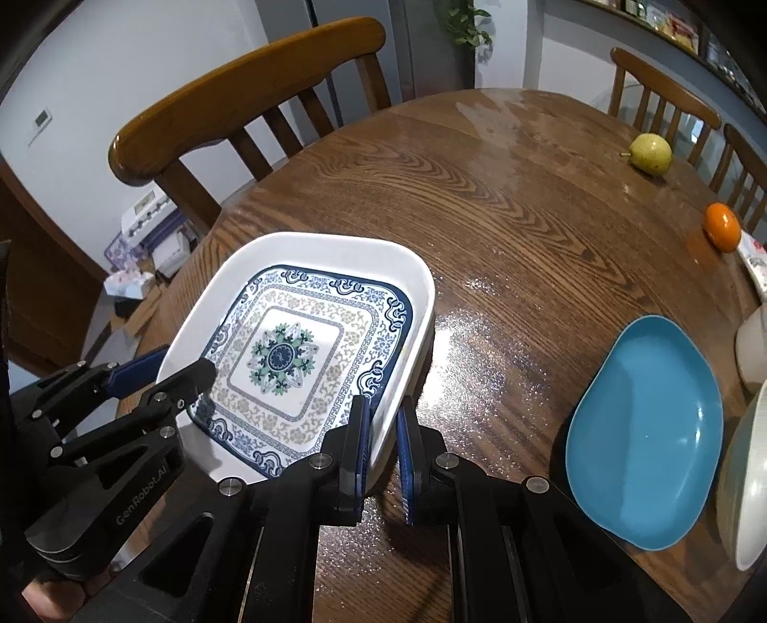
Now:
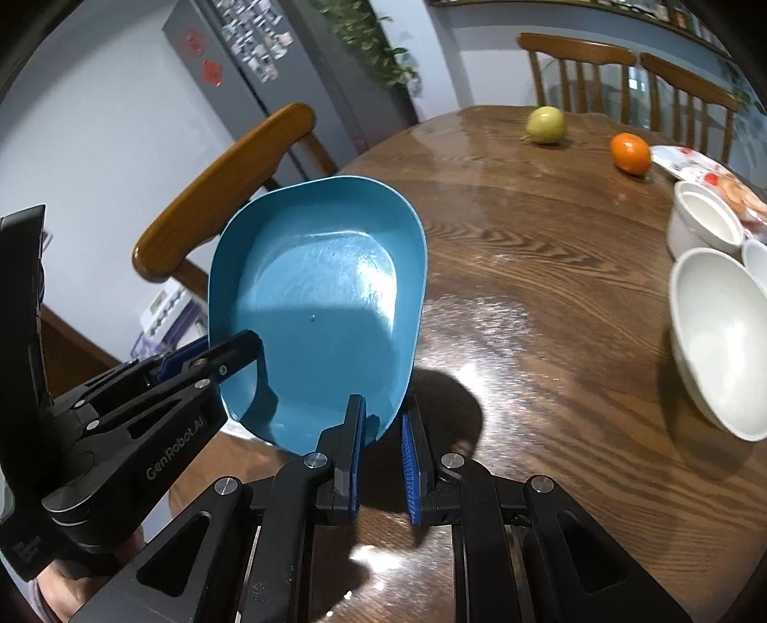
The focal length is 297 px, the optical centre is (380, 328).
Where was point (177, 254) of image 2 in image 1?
[168, 154]
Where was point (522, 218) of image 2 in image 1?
[624, 250]
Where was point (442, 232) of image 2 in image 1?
[537, 229]
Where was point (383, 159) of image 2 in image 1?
[458, 110]
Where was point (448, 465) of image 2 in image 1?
on the gripper
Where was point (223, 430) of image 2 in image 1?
[183, 421]
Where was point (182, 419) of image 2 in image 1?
on the gripper
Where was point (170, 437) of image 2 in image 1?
on the gripper
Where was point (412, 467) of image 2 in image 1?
on the gripper
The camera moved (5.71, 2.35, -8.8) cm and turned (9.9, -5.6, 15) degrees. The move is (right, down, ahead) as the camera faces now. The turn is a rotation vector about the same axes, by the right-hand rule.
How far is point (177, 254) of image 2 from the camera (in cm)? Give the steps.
Same point in image 1: (168, 154)
Lens distortion: too large to triangulate
Estimated depth ≈ 34.9 cm
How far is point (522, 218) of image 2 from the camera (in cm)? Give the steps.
Same point in image 1: (624, 250)
Lens distortion: too large to triangulate
Estimated depth ≈ 25.9 cm
